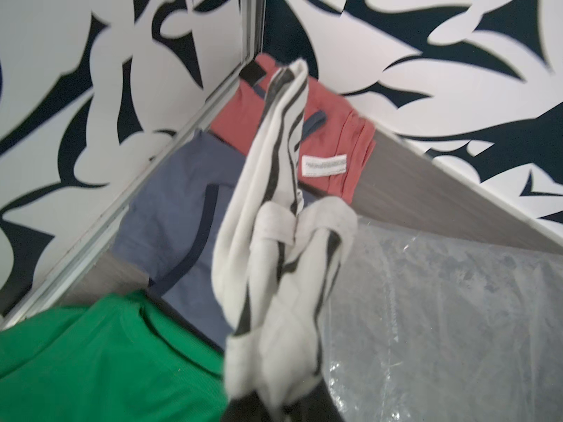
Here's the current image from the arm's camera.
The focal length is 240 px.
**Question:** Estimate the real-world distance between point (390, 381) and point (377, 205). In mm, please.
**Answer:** 238mm

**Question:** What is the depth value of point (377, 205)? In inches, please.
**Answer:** 16.1in

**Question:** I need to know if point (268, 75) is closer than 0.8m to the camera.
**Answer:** yes

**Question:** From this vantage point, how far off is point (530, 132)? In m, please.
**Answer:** 0.363m

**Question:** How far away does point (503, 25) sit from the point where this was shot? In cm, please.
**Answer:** 28.5cm

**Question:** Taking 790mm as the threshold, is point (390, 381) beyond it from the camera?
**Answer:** no

